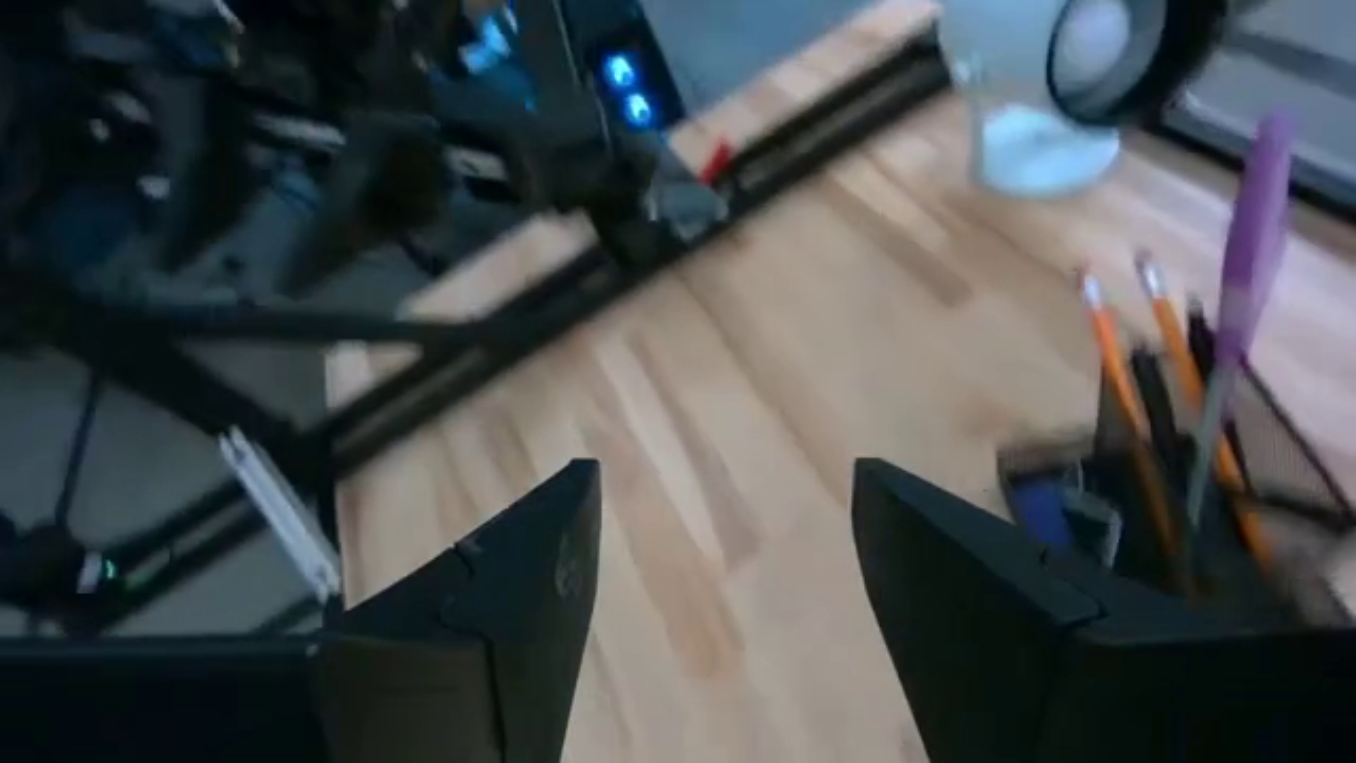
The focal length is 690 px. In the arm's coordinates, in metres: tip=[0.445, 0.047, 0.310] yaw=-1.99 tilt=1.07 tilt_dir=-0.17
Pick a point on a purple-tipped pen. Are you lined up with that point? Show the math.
Purple-tipped pen: pixel (1255, 202)
Going straight down, the gripper lands: below the image
Gap right in the image ≈ 0.174 m
Gap up in the image ≈ 0.178 m
Image right, in the arm's axes = (cos(yaw), sin(yaw)) = (cos(-1.99), sin(-1.99)) = (-0.407, -0.913)
Image up, in the arm's axes = (-sin(yaw), cos(yaw)) = (0.913, -0.407)
Move = gap right · image right + gap up · image up = 0.174 · (-0.407, -0.913) + 0.178 · (0.913, -0.407) = (0.092, -0.231) m
New position = tip + move = (0.445, 0.047) + (0.092, -0.231) = (0.537, -0.184) m
Distance to move = √(0.092² + (-0.231)²) = 0.249 m
Lined up (within 0.02 m)? 0.249 ≥ 0.02, so no
